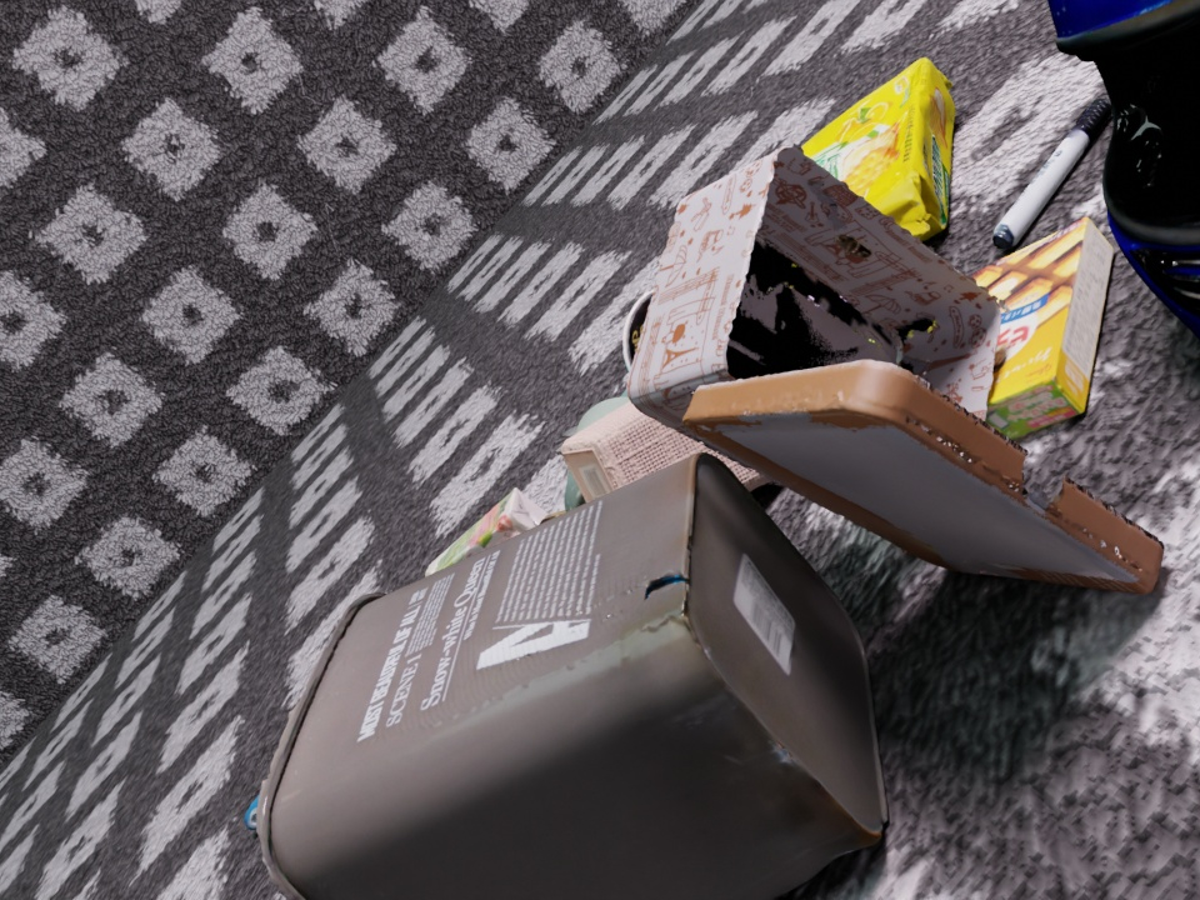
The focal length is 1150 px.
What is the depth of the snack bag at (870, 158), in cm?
93.5
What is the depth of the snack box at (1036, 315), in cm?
65.0
